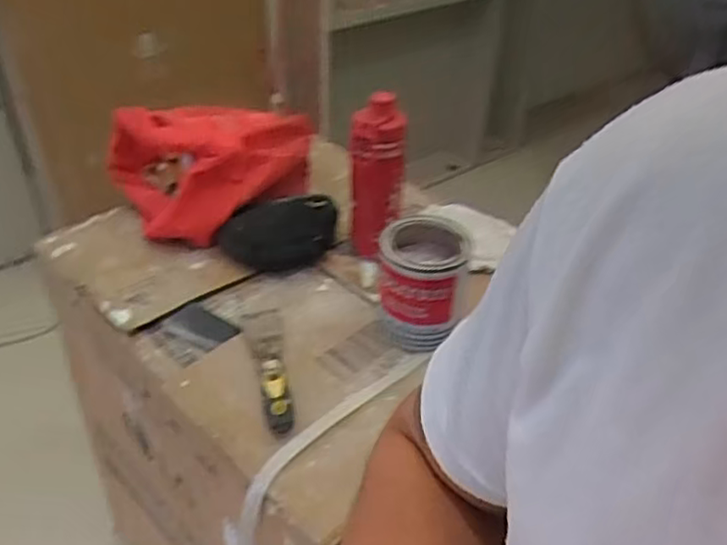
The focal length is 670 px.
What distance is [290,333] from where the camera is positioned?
837 mm

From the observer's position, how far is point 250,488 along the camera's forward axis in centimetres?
71.0

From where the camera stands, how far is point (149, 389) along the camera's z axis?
0.820 m

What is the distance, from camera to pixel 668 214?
0.731 feet

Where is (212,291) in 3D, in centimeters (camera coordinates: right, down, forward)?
(-20.4, 2.6, 90.7)

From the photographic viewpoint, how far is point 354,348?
824 millimetres

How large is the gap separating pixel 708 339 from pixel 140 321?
76.3cm

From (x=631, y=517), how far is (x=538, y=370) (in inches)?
2.47

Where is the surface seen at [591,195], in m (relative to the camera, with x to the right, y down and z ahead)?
(0.085, -0.029, 0.251)

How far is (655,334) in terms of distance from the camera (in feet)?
0.725

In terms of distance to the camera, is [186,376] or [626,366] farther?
[186,376]

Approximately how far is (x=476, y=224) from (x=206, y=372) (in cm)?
45.3

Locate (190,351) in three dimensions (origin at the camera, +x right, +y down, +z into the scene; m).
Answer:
(-0.217, 0.099, 0.840)

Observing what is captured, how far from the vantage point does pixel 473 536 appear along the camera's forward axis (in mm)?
355

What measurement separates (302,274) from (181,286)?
16.7cm

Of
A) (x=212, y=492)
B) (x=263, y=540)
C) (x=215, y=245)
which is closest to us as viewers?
(x=263, y=540)

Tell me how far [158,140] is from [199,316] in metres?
0.352

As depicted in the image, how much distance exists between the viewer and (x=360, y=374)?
2.591 feet

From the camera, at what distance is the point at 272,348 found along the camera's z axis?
2.660 ft

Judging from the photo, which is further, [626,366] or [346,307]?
[346,307]

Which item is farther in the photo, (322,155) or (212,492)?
(322,155)

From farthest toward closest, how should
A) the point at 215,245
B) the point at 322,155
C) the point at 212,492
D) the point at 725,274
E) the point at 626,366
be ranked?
the point at 322,155 → the point at 215,245 → the point at 212,492 → the point at 626,366 → the point at 725,274

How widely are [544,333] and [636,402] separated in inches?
1.84
